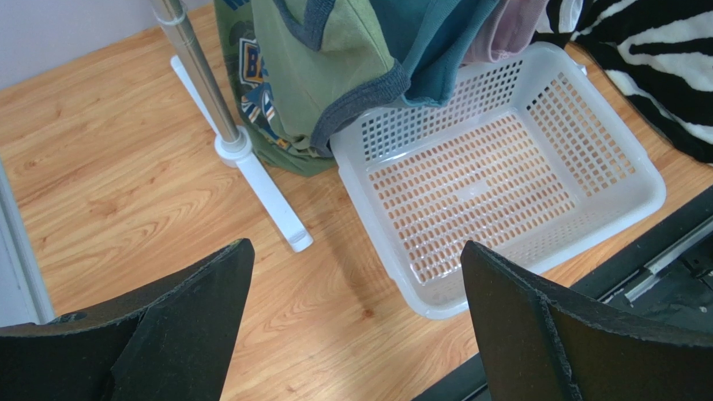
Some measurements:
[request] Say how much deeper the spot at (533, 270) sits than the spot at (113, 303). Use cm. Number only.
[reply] 31.3
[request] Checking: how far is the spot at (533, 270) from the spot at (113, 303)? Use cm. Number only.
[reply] 40.0
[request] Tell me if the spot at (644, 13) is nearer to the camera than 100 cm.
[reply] Yes.
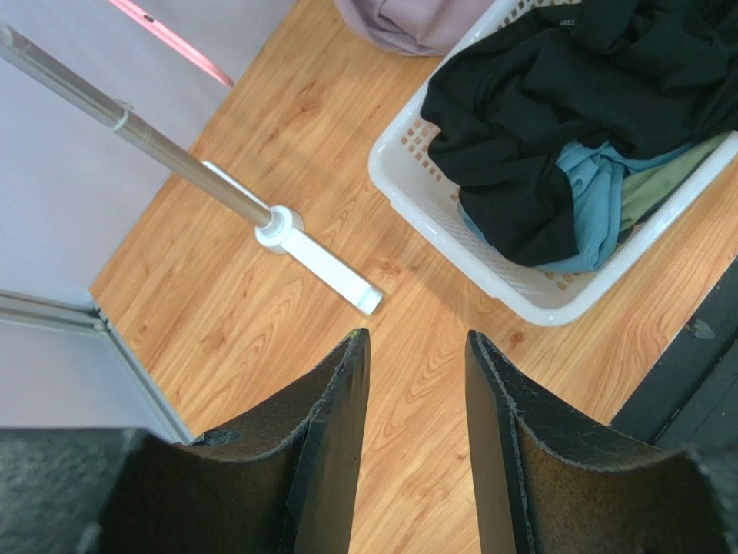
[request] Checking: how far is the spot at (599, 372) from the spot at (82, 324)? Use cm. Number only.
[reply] 76.5
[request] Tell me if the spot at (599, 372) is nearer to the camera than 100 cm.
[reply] Yes.
